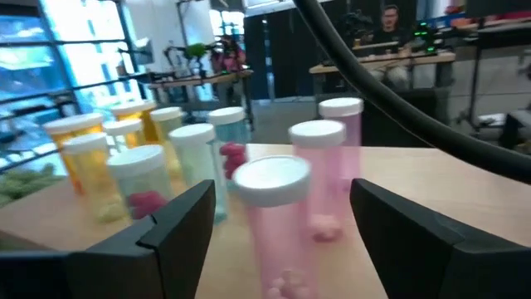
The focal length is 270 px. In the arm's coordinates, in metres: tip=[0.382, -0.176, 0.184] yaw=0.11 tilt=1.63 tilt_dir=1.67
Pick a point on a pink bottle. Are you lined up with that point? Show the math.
Pink bottle: at (271, 178)
Going straight down, the gripper lands at: (292, 211)
Gap right in the image ≈ -0.006 m
Gap up in the image ≈ -0.003 m
Image right, in the arm's axes = (cos(yaw), sin(yaw)) = (cos(0.11), sin(0.11)) = (0.994, 0.110)
Image up, in the arm's axes = (-sin(yaw), cos(yaw)) = (-0.110, 0.994)
Move = gap right × image right + gap up × image up = -0.006 × (0.994, 0.110) + (-0.003) × (-0.110, 0.994) = (-0.006, -0.004) m
Goal = tip + move = (0.382, -0.176) + (-0.006, -0.004) = (0.376, -0.180) m
Length of the move = √((-0.006)² + (-0.004)²) = 0.007 m
Lined up (within 0.02 m)? 0.007 < 0.02, so yes
